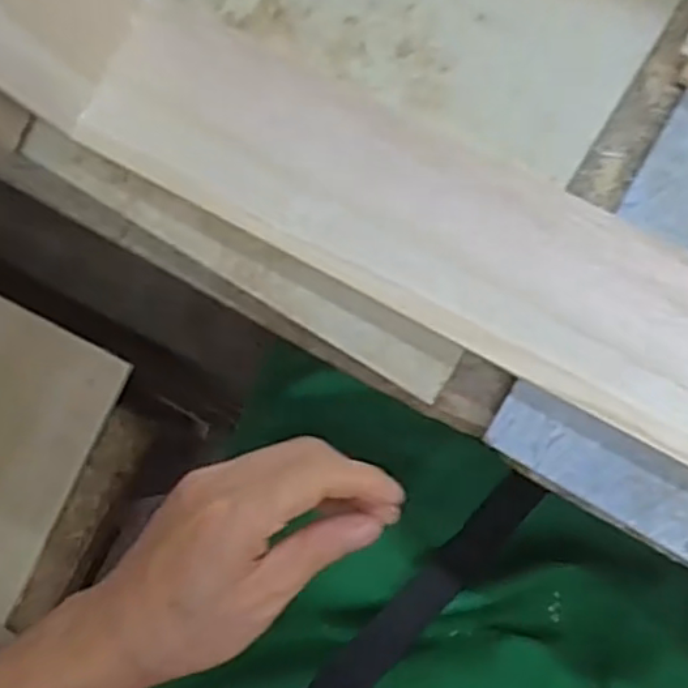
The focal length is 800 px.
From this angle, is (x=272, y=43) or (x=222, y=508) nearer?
(x=222, y=508)

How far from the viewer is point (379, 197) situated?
41.0 cm

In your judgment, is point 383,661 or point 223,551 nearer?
point 223,551

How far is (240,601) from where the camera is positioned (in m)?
0.308

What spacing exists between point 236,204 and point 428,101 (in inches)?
4.37

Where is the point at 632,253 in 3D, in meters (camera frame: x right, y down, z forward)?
(0.137, -0.042, 0.372)

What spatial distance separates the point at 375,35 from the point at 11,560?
1.724 ft

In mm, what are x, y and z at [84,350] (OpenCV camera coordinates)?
(-210, 8, 676)

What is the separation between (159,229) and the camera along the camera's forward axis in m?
0.439

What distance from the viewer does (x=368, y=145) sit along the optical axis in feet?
1.365

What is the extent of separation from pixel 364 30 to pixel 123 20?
0.125m

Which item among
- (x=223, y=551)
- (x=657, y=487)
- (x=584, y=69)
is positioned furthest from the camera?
(x=584, y=69)

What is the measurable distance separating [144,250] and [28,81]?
3.77 inches

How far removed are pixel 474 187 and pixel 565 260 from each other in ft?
0.195

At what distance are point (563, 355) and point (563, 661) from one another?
18.4 cm

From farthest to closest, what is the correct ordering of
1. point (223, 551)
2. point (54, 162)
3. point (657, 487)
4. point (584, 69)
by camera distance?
point (54, 162) → point (584, 69) → point (657, 487) → point (223, 551)

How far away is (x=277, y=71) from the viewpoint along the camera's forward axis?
430 millimetres

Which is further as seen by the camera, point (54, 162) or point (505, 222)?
point (54, 162)

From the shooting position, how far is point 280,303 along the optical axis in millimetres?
416

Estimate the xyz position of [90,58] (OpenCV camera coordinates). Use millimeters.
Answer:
(-129, -146, 439)

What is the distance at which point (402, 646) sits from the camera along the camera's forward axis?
0.424m

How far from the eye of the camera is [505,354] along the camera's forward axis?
1.260 ft

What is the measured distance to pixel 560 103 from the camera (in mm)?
403
